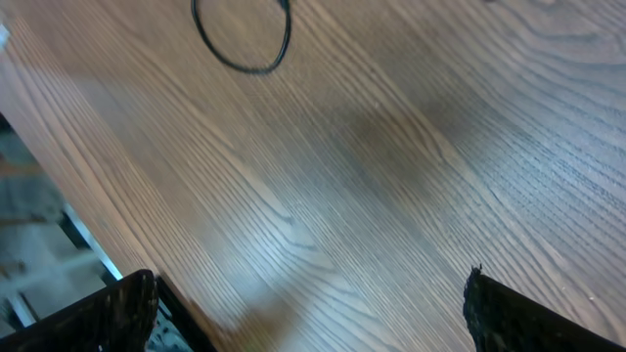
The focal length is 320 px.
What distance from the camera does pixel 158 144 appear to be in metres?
0.377

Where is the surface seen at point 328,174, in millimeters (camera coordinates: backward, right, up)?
(-310, 14, 2)

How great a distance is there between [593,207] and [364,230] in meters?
0.180

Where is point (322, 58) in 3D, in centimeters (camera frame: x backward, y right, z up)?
(-29.5, 0.8, 11.0)

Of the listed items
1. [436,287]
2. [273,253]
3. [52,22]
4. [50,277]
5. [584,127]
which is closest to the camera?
[584,127]

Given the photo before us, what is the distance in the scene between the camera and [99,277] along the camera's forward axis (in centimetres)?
163.4

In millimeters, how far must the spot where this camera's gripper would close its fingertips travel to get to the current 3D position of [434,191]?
213

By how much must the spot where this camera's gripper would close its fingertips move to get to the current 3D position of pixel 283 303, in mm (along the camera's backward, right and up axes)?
(-256, -33, -107)

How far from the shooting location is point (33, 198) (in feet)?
5.531

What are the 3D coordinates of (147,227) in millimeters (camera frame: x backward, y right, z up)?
(-403, -212, -65)

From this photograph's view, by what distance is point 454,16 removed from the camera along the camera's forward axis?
0.830 ft

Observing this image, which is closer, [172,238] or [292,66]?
[292,66]

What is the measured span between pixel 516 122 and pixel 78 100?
49.8cm

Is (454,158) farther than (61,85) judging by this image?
No

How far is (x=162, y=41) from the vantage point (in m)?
0.352

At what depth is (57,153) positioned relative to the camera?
0.441m

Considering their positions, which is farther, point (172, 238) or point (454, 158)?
point (172, 238)

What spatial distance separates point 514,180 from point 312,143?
17.6cm

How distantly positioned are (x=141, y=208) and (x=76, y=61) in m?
0.206

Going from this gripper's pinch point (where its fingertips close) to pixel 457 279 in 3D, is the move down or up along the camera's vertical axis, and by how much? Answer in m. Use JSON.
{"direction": "down", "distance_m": 0.058}

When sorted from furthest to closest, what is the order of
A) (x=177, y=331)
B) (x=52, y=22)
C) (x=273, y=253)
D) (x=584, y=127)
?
(x=52, y=22), (x=177, y=331), (x=273, y=253), (x=584, y=127)

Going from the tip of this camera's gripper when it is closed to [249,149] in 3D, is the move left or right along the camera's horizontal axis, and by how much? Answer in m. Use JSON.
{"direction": "left", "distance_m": 0.067}

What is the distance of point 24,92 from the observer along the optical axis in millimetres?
444

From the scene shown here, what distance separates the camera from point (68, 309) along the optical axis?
0.221 feet

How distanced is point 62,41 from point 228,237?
33.5 centimetres

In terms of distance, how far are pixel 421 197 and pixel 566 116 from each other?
12.3 centimetres

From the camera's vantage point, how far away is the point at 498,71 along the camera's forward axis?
24.8cm
